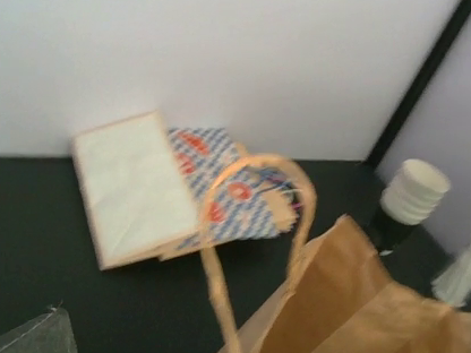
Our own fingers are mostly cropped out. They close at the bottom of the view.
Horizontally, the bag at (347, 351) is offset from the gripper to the right.
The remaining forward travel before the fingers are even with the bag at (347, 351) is 21 centimetres.
